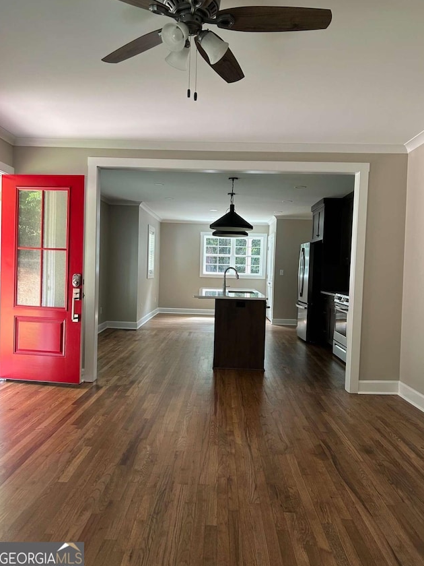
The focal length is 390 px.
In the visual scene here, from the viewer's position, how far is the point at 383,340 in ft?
13.2

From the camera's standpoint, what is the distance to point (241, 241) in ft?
34.6

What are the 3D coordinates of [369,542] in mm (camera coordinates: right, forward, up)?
(725, 1799, -1188)

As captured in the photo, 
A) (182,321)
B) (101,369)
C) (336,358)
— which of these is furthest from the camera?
(182,321)

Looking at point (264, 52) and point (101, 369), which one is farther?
point (101, 369)

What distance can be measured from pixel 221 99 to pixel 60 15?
127 centimetres

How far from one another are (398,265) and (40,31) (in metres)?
3.60

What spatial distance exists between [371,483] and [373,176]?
290 centimetres

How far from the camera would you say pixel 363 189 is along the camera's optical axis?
3.96 metres

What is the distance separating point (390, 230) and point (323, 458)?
2.46 m

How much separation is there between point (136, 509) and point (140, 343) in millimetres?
4362

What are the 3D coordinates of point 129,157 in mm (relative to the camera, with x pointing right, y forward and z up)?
(-858, 4090, 1306)

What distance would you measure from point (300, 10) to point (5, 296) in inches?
146

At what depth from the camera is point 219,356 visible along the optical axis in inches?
194

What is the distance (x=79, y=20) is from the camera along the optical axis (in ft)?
6.71

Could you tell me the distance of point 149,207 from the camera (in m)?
8.21

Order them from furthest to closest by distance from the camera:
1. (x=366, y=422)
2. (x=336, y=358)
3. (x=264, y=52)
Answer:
1. (x=336, y=358)
2. (x=366, y=422)
3. (x=264, y=52)

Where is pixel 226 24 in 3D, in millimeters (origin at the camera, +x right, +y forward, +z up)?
(62, 1674, 1100)

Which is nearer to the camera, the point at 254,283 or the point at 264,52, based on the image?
the point at 264,52

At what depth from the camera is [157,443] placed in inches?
108

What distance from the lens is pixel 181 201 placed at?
7347mm

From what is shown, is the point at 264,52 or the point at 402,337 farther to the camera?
the point at 402,337

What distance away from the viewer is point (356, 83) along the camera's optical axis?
103 inches
